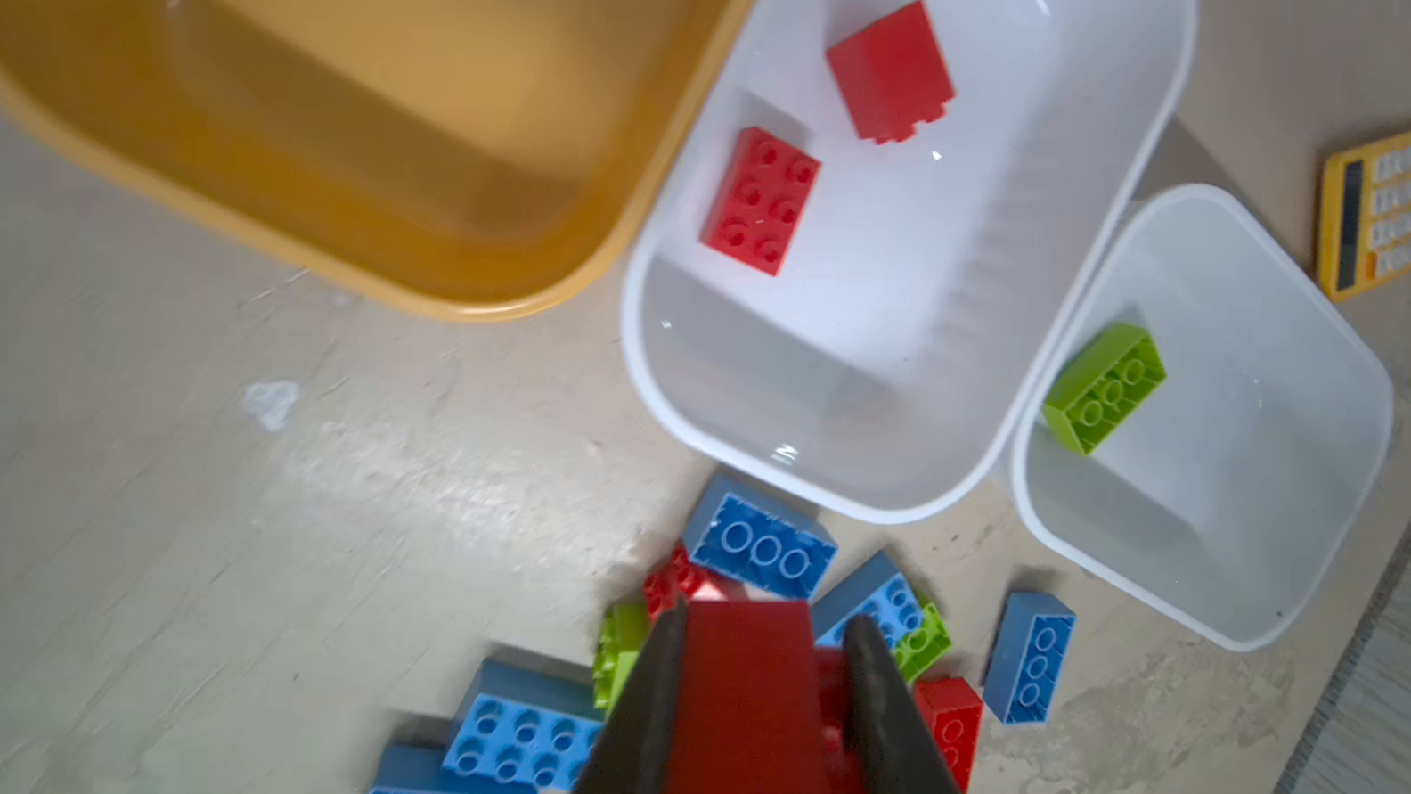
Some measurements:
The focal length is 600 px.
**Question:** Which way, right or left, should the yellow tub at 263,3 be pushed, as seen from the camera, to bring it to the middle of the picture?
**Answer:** right

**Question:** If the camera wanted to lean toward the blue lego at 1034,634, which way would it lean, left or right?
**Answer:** right

